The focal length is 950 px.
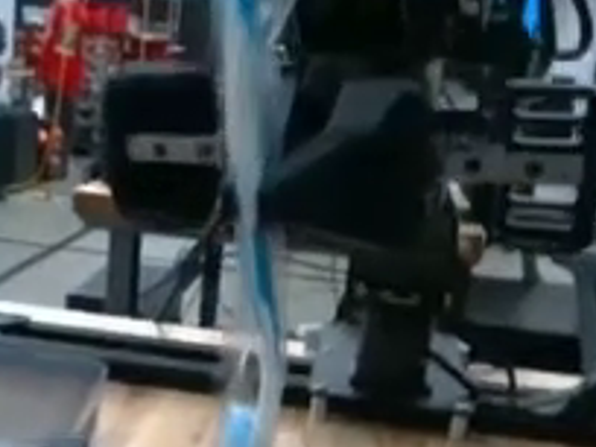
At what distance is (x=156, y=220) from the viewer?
0.388m

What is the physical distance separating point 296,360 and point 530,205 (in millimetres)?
492

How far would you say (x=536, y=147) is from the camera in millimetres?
337

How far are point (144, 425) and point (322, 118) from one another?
39.1cm

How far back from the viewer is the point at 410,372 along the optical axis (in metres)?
0.752

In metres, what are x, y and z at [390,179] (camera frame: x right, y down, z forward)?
(0.030, -0.014, 0.331)

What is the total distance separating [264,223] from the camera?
29.0 cm

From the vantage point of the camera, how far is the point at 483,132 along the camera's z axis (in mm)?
343

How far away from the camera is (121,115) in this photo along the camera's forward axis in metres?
0.376

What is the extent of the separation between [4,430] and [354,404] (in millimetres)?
294

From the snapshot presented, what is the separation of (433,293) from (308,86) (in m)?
0.402

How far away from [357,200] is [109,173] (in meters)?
0.116

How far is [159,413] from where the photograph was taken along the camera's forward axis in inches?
27.98

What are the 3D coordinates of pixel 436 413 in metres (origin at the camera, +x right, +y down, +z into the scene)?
(0.105, 0.148, 0.738)

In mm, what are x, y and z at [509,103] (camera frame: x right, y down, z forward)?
(70, -39, 339)

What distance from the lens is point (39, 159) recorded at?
212.04 inches

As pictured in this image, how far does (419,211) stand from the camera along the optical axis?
1.095 feet
